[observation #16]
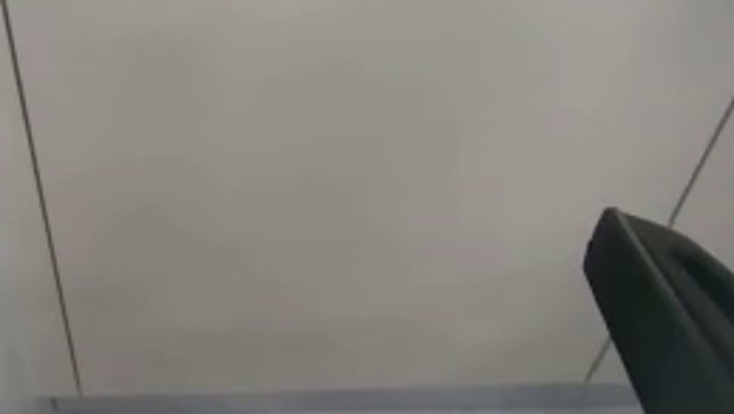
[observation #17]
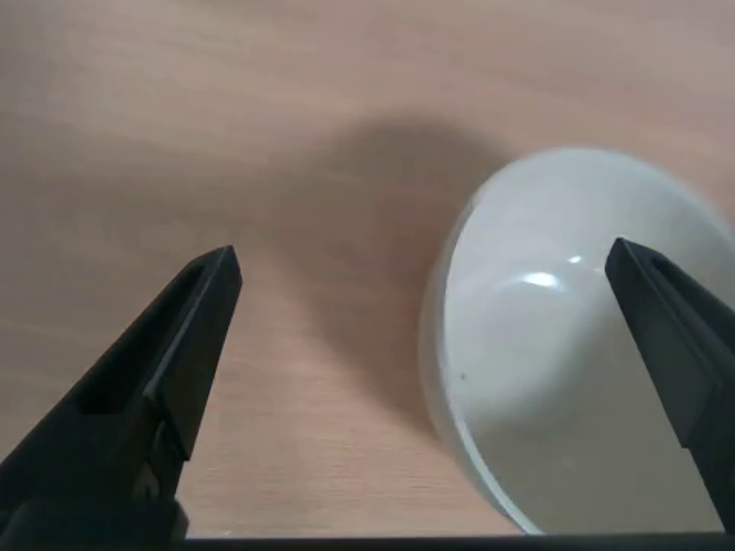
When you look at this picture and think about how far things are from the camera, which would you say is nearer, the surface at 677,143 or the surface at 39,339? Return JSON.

{"answer": "surface at 39,339"}

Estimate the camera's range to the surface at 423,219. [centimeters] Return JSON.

{"answer_cm": 20.6}

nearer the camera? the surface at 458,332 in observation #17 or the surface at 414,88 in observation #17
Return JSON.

{"answer": "surface at 458,332 in observation #17"}

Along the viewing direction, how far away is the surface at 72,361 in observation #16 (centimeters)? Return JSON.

{"answer_cm": 61.9}

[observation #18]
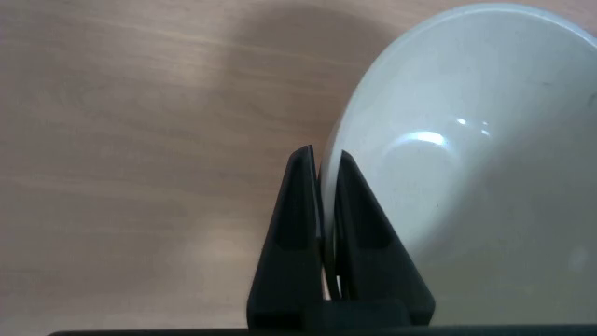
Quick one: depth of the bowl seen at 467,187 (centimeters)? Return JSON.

{"answer_cm": 16.2}

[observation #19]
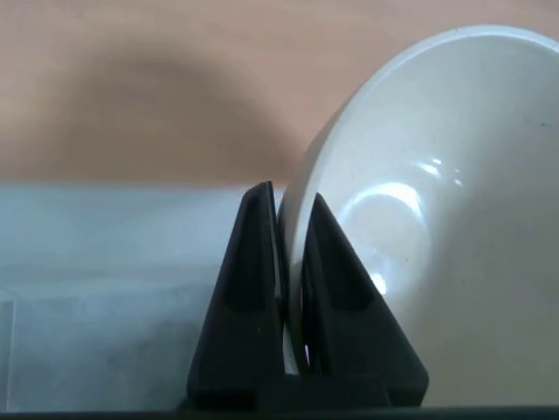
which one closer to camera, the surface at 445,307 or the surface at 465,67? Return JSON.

{"answer": "surface at 465,67"}

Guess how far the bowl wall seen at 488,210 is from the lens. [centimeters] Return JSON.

{"answer_cm": 16.3}

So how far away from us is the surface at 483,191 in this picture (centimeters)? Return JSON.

{"answer_cm": 16.3}

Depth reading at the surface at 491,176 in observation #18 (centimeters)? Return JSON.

{"answer_cm": 15.9}

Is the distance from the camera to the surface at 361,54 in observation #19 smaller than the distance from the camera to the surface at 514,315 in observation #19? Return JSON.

{"answer": false}

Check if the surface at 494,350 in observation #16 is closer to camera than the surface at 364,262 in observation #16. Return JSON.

{"answer": false}

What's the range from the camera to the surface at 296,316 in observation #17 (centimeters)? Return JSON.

{"answer_cm": 17.7}

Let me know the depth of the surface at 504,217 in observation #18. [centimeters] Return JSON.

{"answer_cm": 15.6}

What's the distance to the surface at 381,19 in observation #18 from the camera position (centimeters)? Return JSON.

{"answer_cm": 16.1}

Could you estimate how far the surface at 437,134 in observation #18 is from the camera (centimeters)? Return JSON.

{"answer_cm": 15.7}

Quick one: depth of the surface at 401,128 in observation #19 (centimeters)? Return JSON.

{"answer_cm": 14.4}

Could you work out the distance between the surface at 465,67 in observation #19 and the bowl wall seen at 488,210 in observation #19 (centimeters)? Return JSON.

{"answer_cm": 6.5}

